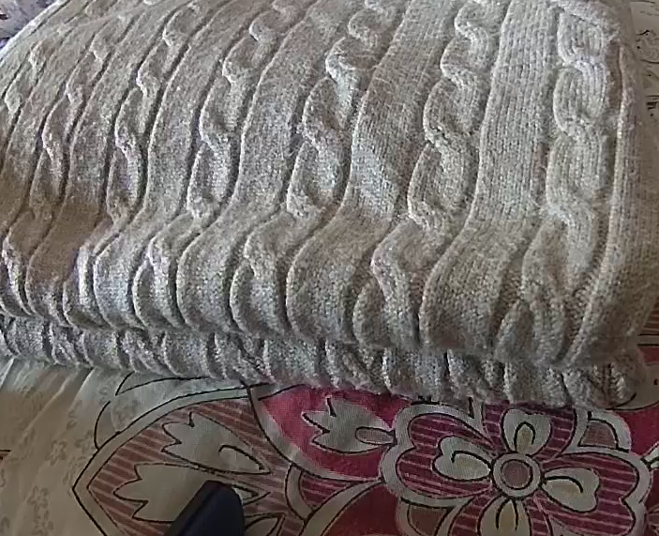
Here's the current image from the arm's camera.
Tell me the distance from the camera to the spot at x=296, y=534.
11.0 cm
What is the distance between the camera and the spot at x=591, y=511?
9.7 cm
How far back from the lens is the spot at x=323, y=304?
10.4 cm
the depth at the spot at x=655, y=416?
10.6 cm
